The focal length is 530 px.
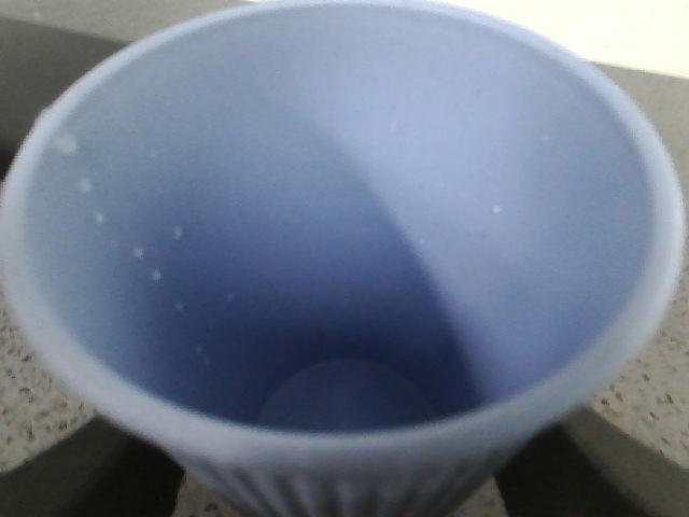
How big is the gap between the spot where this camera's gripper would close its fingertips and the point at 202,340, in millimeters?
35

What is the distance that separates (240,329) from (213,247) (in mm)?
28

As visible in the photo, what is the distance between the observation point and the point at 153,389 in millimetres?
91

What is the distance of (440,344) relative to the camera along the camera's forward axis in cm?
14.3

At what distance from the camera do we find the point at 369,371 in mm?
168

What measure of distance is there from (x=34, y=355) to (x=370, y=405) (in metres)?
0.111

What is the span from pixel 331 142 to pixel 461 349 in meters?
0.061

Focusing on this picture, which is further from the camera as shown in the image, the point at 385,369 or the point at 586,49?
the point at 586,49

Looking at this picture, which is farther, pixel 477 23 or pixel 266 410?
pixel 266 410

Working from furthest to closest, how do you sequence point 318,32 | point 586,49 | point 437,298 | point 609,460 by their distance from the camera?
point 586,49 → point 437,298 → point 318,32 → point 609,460

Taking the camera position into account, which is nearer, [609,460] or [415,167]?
[609,460]

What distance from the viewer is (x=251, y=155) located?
0.110m

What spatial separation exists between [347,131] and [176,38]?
1.49 inches

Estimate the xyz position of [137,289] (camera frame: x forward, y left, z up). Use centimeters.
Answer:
(9.4, 3.7, -0.7)

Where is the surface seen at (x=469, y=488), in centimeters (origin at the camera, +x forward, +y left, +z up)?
(7.6, -1.7, -3.4)

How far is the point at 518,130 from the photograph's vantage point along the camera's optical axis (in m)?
0.091

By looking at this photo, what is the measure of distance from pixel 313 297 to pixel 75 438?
0.251 feet

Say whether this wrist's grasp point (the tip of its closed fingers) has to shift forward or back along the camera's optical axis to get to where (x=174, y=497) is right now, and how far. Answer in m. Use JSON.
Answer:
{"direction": "back", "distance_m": 0.041}

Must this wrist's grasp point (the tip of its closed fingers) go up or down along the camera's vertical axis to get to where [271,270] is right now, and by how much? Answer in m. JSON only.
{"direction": "up", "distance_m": 0.026}

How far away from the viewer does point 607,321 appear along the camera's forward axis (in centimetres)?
6.2

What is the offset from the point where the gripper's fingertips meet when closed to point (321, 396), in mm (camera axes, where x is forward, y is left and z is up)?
(46, 9, -14)

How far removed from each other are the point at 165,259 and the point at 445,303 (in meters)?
0.068

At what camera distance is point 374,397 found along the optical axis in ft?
0.534

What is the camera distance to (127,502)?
0.218 feet

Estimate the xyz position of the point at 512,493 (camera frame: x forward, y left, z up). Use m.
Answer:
(0.080, -0.025, -0.037)

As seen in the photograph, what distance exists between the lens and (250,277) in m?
0.128

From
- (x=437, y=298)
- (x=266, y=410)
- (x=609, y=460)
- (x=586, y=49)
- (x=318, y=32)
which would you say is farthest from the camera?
(x=586, y=49)
